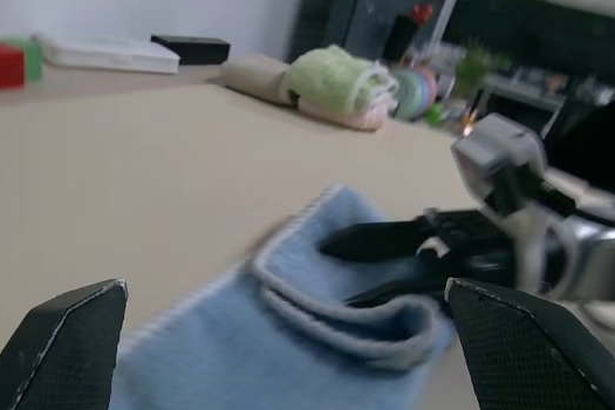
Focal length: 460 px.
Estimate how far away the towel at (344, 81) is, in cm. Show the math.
Physical size ≈ 14.0 cm
Edge pixels: (294, 62), (385, 98)
Size in the image = √((385 - 294)² + (98 - 62)²) = 98 px
Depth = focal length × physical size / size in the image = 460 × 14.0 / 98 = 65.7 cm
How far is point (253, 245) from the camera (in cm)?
30.7
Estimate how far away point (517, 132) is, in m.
0.238
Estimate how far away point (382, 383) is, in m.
0.219
